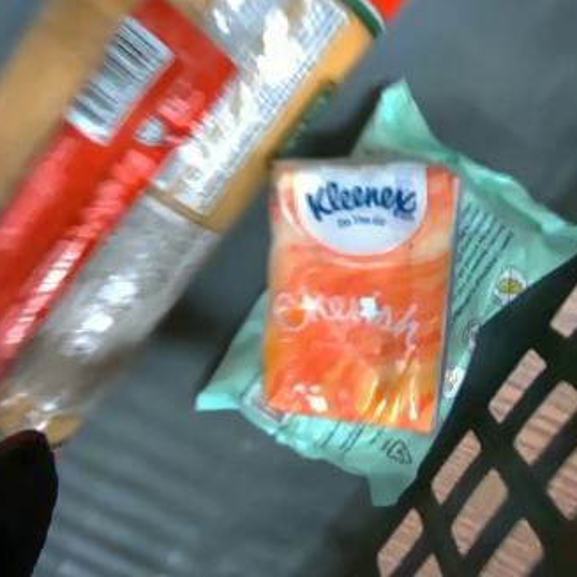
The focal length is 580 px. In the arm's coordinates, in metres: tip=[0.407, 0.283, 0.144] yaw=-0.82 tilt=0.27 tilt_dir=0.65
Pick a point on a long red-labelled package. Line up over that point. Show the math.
Long red-labelled package: pixel (115, 172)
Where the gripper would land: (336, 335)
Error right in the image ≈ -0.061 m
Error up in the image ≈ 0.045 m
Image right, in the arm's axes = (cos(yaw), sin(yaw)) = (cos(-0.82), sin(-0.82)) = (0.682, -0.731)
Image up, in the arm's axes = (-sin(yaw), cos(yaw)) = (0.731, 0.682)
Move = error right · image right + error up · image up = -0.061 · (0.682, -0.731) + 0.045 · (0.731, 0.682) = (-0.009, 0.075) m
Target = tip + move = (0.407, 0.283) + (-0.009, 0.075) = (0.398, 0.358) m
Distance to move = √((-0.009)² + 0.075²) = 0.076 m
Lined up already (within 0.02 m)? 0.076 ≥ 0.02, so no
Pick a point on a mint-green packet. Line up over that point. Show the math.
Mint-green packet: pixel (512, 232)
Where the gripper would land: (336, 335)
Error right in the image ≈ 0.056 m
Error up in the image ≈ 0.027 m
Image right, in the arm's axes = (cos(yaw), sin(yaw)) = (cos(-0.82), sin(-0.82)) = (0.682, -0.731)
Image up, in the arm's axes = (-sin(yaw), cos(yaw)) = (0.731, 0.682)
Move = error right · image right + error up · image up = 0.056 · (0.682, -0.731) + 0.027 · (0.731, 0.682) = (0.058, -0.023) m
Target = tip + move = (0.407, 0.283) + (0.058, -0.023) = (0.465, 0.260) m
Distance to move = √(0.058² + (-0.023)²) = 0.062 m
Lined up already (within 0.02 m)? 0.062 ≥ 0.02, so no
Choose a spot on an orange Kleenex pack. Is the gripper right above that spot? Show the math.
Orange Kleenex pack: pixel (362, 295)
Where the gripper would land: (336, 335)
Error right in the image ≈ 0.008 m
Error up in the image ≈ 0.012 m
Image right, in the arm's axes = (cos(yaw), sin(yaw)) = (cos(-0.82), sin(-0.82)) = (0.682, -0.731)
Image up, in the arm's axes = (-sin(yaw), cos(yaw)) = (0.731, 0.682)
Move = error right · image right + error up · image up = 0.008 · (0.682, -0.731) + 0.012 · (0.731, 0.682) = (0.014, 0.002) m
Target = tip + move = (0.407, 0.283) + (0.014, 0.002) = (0.421, 0.285) m
Distance to move = √(0.014² + 0.002²) = 0.014 m
Lined up (within 0.02 m)? 0.014 < 0.02, so yes
